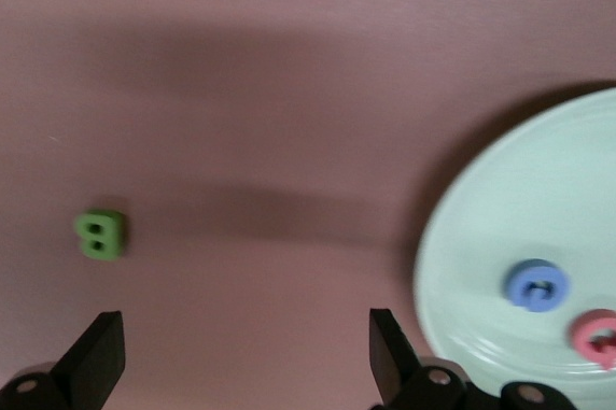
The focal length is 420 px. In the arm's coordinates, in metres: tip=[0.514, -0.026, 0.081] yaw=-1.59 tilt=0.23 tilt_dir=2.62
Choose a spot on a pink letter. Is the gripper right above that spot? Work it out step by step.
Pink letter: pixel (597, 335)
Going straight down, the gripper lands at: (270, 221)
Gap right in the picture ≈ 0.194 m
Gap up in the picture ≈ -0.068 m
Picture right, in the arm's axes = (cos(yaw), sin(yaw)) = (cos(-1.59), sin(-1.59)) = (-0.019, -1.000)
Picture up, in the arm's axes = (-sin(yaw), cos(yaw)) = (1.000, -0.019)
Move = gap right × picture right + gap up × picture up = 0.194 × (-0.019, -1.000) + (-0.068) × (1.000, -0.019) = (-0.072, -0.193) m
Goal = tip + move = (0.514, -0.026) + (-0.072, -0.193) = (0.442, -0.219) m
Length of the move = √((-0.072)² + (-0.193)²) = 0.206 m
Lined up (within 0.02 m)? 0.206 ≥ 0.02, so no
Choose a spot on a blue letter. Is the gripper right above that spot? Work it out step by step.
Blue letter: pixel (535, 286)
Going straight down, the gripper lands at: (270, 221)
Gap right in the picture ≈ 0.152 m
Gap up in the picture ≈ -0.034 m
Picture right, in the arm's axes = (cos(yaw), sin(yaw)) = (cos(-1.59), sin(-1.59)) = (-0.019, -1.000)
Picture up, in the arm's axes = (-sin(yaw), cos(yaw)) = (1.000, -0.019)
Move = gap right × picture right + gap up × picture up = 0.152 × (-0.019, -1.000) + (-0.034) × (1.000, -0.019) = (-0.037, -0.151) m
Goal = tip + move = (0.514, -0.026) + (-0.037, -0.151) = (0.477, -0.177) m
Length of the move = √((-0.037)² + (-0.151)²) = 0.155 m
Lined up (within 0.02 m)? 0.155 ≥ 0.02, so no
